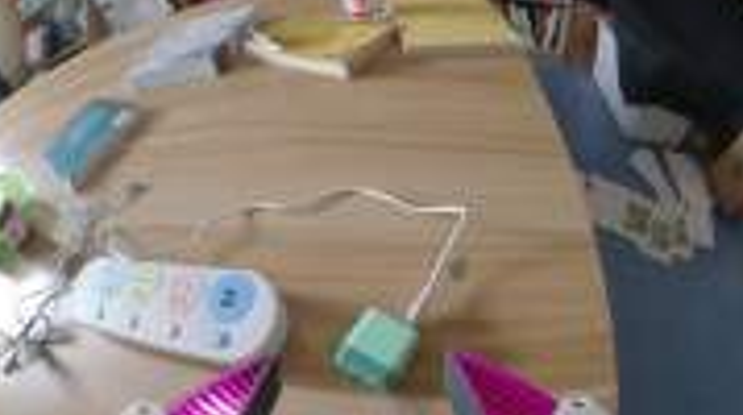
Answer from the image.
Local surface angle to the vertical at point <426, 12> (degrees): 89
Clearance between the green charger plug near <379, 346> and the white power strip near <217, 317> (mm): 42
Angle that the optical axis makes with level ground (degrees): 52
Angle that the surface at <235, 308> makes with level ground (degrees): 3
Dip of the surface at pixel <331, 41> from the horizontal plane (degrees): 3
